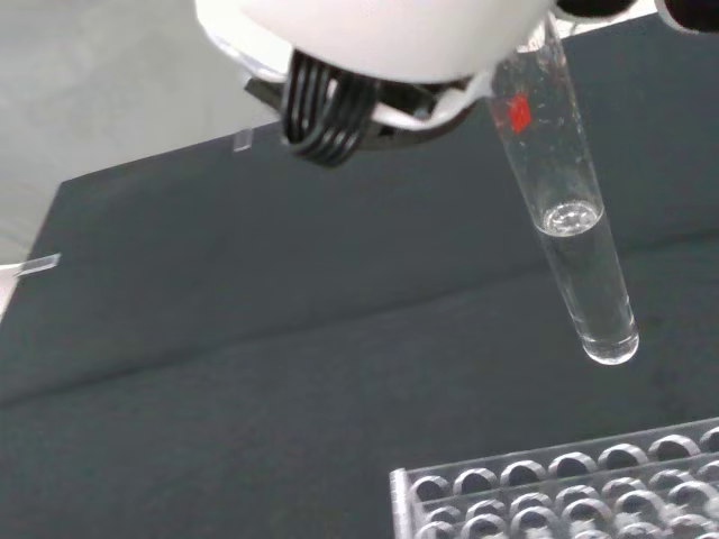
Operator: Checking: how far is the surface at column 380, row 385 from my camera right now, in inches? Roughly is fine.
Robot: 19 in
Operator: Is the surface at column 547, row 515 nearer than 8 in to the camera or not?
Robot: no
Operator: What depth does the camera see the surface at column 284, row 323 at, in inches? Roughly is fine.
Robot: 22 in
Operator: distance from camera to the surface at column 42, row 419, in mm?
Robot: 556 mm
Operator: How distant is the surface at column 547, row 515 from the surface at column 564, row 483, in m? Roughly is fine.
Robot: 0.02 m
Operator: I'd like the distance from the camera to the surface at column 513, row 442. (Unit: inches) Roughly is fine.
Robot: 17 in
